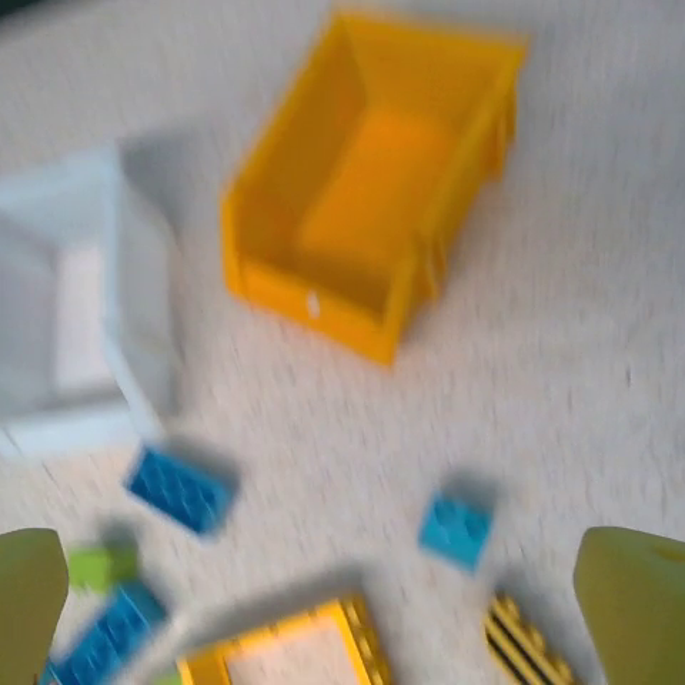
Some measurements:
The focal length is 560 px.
1. Which direction, left or right, is a sideways-moving arm going if it passes over the small blue lego at column 134, row 612 before the small blue brick at column 455, row 528?
right
2. Does hugging the left side of the frame give more or less clearance from the small blue lego at column 134, row 612 than hugging the right side?
less
